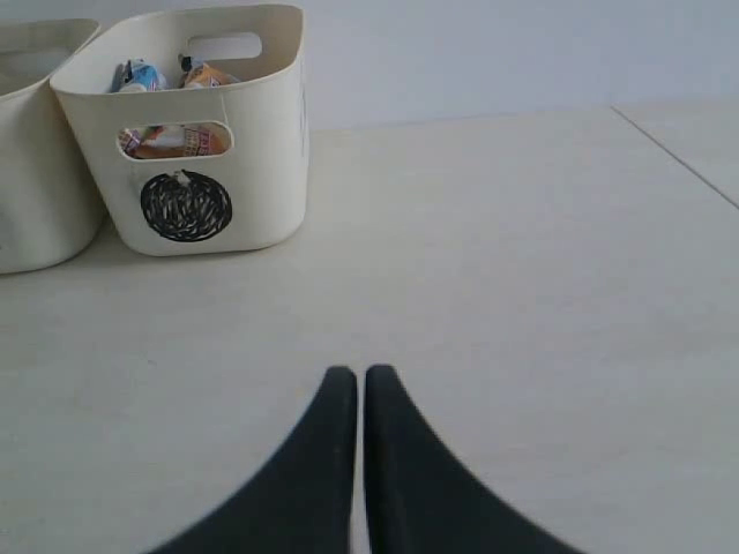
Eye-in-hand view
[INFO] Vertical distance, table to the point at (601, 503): 0.0cm.
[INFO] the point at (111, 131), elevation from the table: 11.7cm.
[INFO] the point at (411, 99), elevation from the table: 2.8cm.
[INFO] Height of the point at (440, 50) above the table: 8.1cm.
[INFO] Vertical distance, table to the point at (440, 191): 0.0cm.
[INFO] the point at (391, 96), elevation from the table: 3.4cm.
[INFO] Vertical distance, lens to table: 26.6cm.
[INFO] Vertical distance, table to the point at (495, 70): 5.4cm.
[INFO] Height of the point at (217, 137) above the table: 10.1cm.
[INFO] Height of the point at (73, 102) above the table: 13.7cm.
